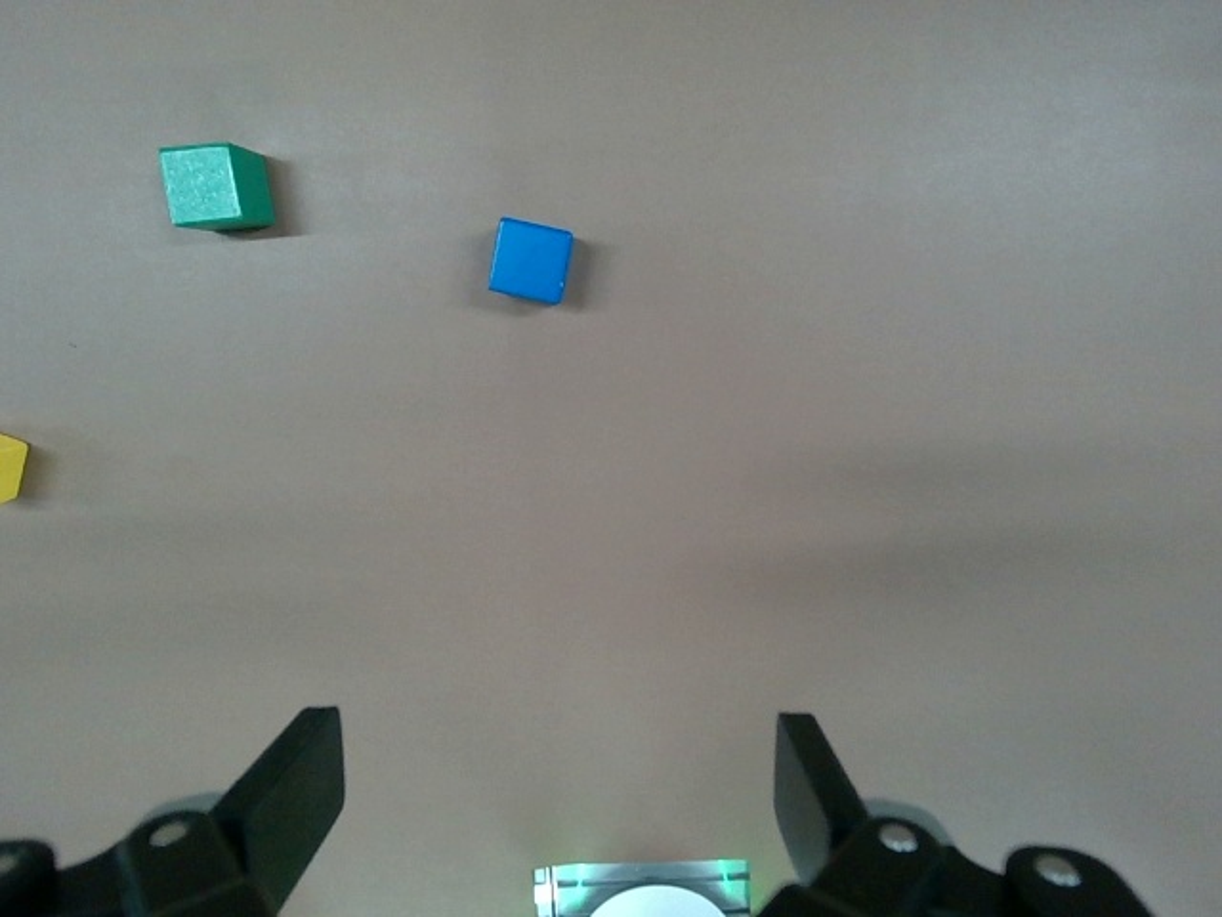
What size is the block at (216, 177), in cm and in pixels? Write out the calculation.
Physical size ≈ 5.4 cm
Edge pixels: (214, 143), (220, 229)
Size in pixels = √((220 − 214)² + (229 − 143)²) = 86 px
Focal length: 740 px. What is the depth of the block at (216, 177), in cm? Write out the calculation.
Distance = focal length × physical size ÷ size in pixels = 740 × 5.4 ÷ 86 = 46.5 cm
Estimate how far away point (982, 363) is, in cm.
56.5
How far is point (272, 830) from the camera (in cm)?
11.9
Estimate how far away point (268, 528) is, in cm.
59.2
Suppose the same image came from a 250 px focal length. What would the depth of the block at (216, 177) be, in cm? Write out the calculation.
Distance = focal length × physical size ÷ size in pixels = 250 × 5.4 ÷ 86 = 15.7 cm
